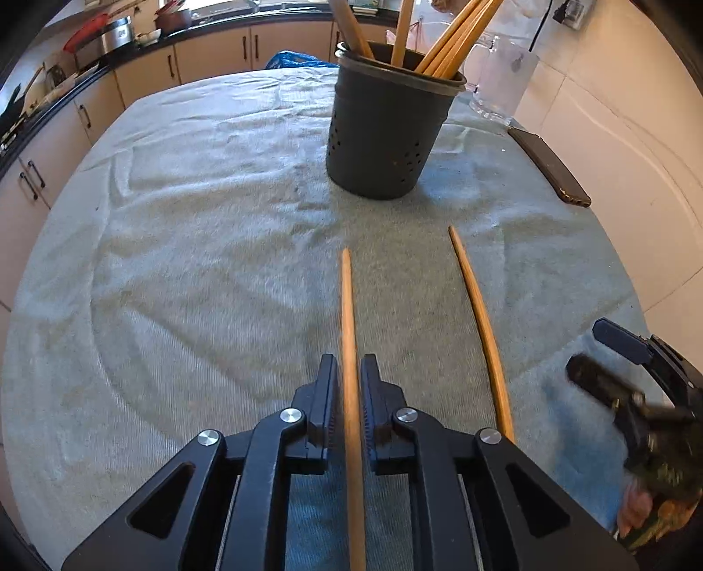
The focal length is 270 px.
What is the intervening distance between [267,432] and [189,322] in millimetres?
92

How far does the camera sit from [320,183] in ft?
0.62

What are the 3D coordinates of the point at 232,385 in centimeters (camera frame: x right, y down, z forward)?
(-5.7, 4.5, 11.7)

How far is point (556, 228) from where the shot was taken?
215 mm

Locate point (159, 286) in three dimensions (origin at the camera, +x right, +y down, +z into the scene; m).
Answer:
(-0.115, -0.004, 0.135)

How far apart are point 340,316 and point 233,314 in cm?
5.8

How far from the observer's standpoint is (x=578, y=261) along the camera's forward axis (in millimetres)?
199

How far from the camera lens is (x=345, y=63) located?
0.358 feet

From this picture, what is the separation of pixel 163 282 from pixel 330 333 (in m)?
0.11

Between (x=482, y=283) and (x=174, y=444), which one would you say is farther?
(x=482, y=283)

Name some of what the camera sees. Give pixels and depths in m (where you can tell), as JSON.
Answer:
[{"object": "black phone", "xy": [549, 166], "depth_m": 0.272}, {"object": "clear glass mug", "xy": [505, 83]}, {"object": "wooden chopstick", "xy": [346, 307], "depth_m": 0.142}, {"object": "dark perforated utensil holder", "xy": [387, 131], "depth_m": 0.138}, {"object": "blue bag", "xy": [294, 60]}]

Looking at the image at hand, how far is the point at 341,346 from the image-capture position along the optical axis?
13.4cm

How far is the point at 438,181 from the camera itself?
0.691ft

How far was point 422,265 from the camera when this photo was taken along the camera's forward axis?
0.17m

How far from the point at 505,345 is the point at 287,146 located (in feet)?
0.76

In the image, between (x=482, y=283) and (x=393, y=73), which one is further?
(x=482, y=283)

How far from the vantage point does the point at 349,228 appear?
171 millimetres

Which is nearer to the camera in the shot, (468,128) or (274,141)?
(274,141)
